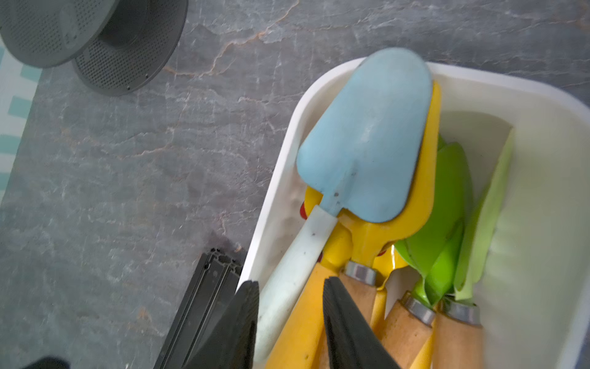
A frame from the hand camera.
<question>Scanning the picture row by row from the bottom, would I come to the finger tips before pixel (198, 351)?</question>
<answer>no</answer>
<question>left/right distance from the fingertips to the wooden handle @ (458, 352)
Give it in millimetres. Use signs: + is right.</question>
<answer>94</answer>
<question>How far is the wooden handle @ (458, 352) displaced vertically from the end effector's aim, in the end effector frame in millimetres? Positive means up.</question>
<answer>-47</answer>
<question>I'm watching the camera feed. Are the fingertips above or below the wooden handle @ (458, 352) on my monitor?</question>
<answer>above</answer>
